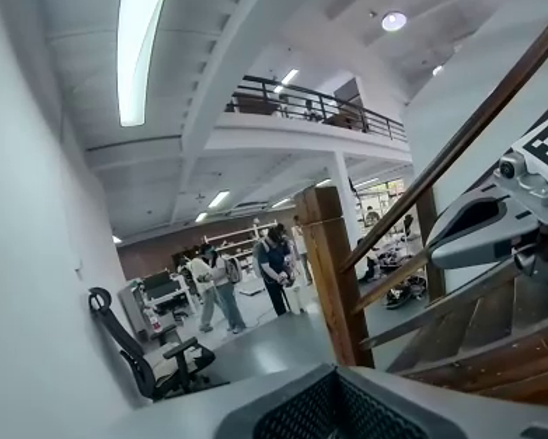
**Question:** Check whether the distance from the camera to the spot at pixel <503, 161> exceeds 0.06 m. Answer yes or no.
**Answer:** yes

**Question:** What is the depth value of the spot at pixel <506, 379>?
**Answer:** about 0.33 m

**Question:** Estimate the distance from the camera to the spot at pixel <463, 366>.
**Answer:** about 0.49 m

